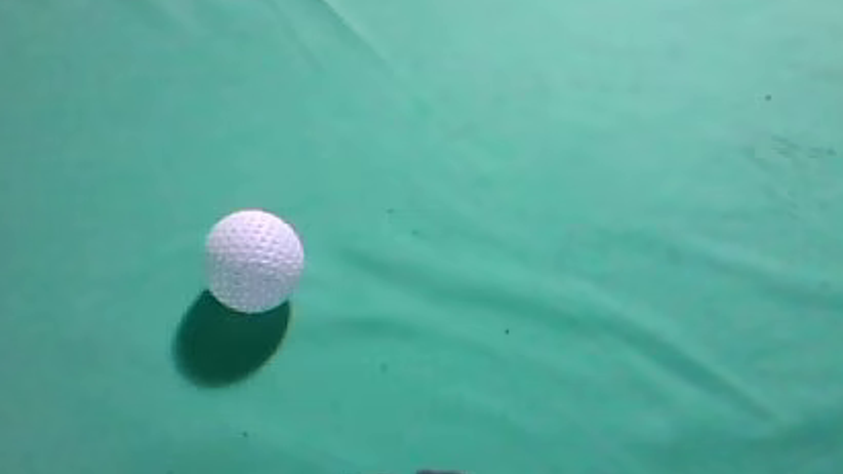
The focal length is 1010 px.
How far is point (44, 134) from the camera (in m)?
0.462
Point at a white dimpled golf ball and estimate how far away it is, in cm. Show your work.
Location: (255, 249)
Endpoints: (255, 210), (255, 312)
Size in pixels = 312 − 210 = 102 px
Actual size ≈ 3.9 cm
Depth = focal length × actual size / size in pixels = 1010 × 3.9 / 102 = 38.6 cm
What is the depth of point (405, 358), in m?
0.392
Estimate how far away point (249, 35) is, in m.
0.515
